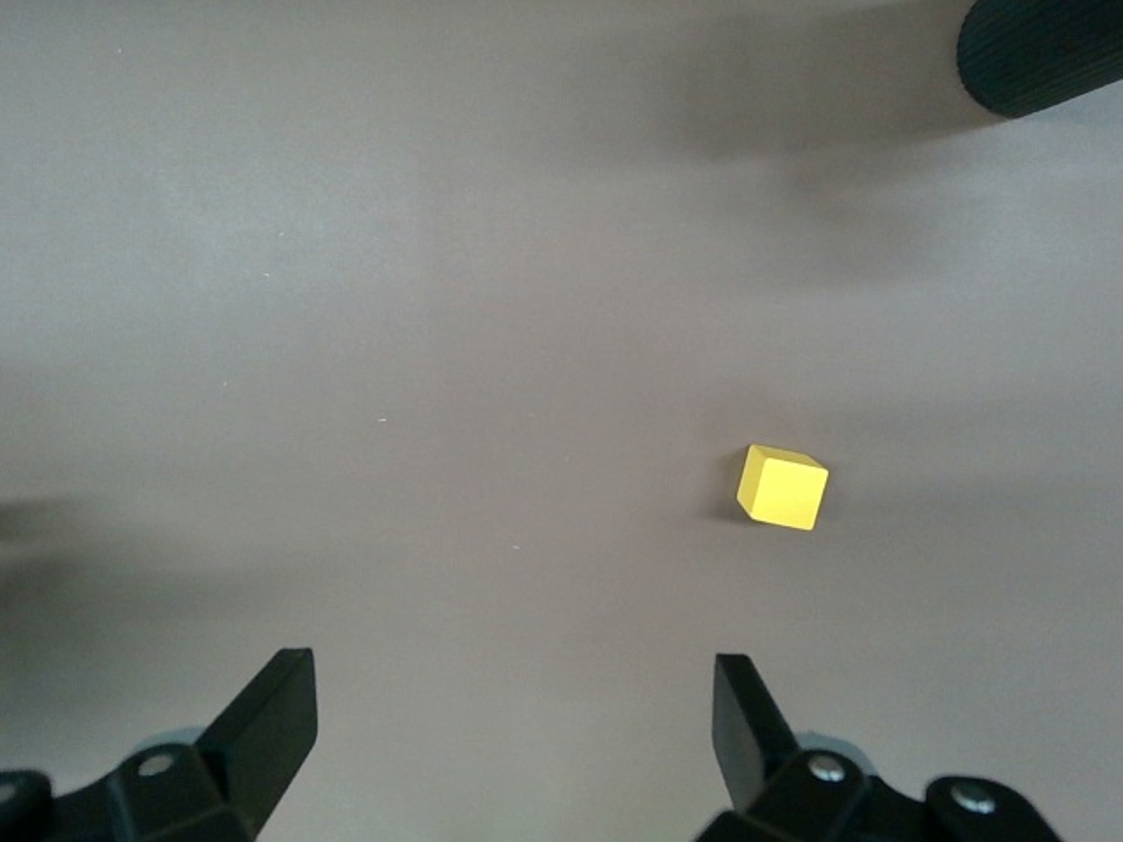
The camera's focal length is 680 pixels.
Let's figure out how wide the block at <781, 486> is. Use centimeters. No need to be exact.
6 cm.

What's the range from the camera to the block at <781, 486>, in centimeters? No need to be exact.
51 cm.

